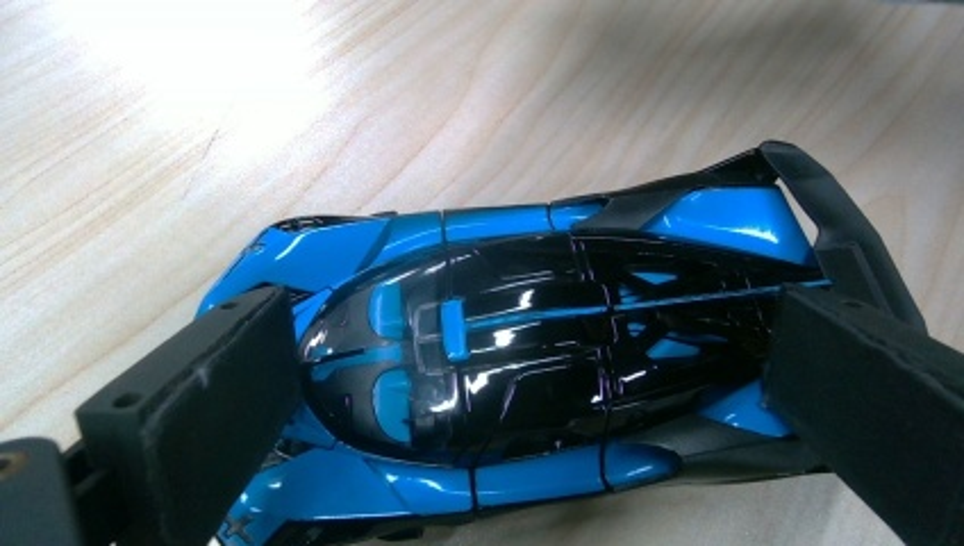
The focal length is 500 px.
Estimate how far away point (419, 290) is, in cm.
9.9
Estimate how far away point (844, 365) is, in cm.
6.8
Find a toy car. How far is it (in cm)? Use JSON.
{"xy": [533, 337], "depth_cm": 8.9}
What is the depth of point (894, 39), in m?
0.174
